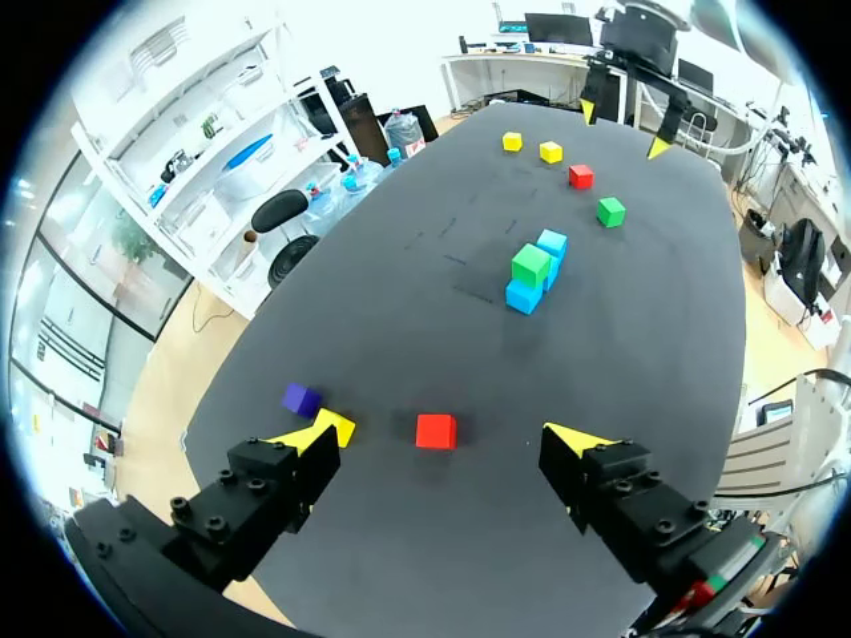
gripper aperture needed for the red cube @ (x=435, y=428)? Around 3.4 cm across.
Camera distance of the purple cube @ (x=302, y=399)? Estimated at 27.6 cm.
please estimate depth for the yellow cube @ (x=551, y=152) About 40.6 cm from the camera.
